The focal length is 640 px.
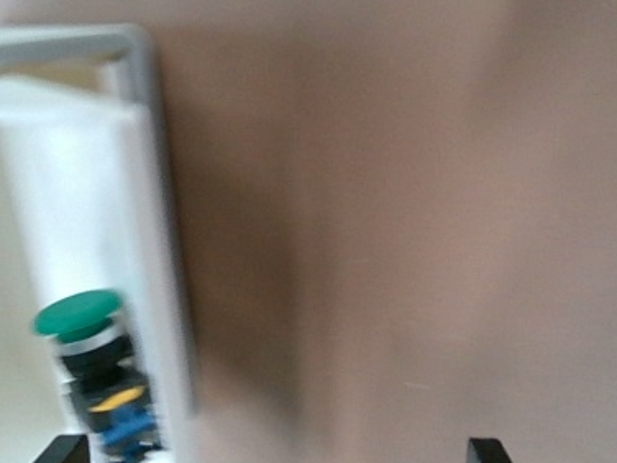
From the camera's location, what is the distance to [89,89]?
379 mm

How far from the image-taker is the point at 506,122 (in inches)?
7.88

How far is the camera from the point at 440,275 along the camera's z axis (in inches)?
9.47

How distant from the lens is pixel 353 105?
0.835ft

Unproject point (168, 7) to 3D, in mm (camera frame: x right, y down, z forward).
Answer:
(-78, -125, 354)

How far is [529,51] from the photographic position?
18.8 cm

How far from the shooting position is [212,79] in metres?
0.336

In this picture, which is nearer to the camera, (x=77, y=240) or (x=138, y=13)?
(x=138, y=13)

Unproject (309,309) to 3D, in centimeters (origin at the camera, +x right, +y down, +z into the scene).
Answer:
(0.0, 3.9, 31.9)

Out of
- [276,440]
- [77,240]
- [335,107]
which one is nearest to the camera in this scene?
[335,107]

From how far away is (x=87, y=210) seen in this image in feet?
1.434

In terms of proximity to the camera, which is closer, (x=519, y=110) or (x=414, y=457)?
(x=519, y=110)

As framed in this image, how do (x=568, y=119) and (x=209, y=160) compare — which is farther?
(x=209, y=160)

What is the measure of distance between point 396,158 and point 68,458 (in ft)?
0.512

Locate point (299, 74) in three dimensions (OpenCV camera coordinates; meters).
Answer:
(-0.004, -0.068, 0.277)

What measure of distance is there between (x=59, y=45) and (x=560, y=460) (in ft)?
1.023

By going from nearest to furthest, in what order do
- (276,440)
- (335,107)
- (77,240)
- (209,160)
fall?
1. (335,107)
2. (209,160)
3. (276,440)
4. (77,240)

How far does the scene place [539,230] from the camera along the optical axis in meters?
0.201

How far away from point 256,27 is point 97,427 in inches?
10.83

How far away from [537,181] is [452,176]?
34mm

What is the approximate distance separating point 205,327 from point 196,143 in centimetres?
12.9

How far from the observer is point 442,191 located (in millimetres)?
229

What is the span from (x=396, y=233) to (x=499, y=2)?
0.097 m
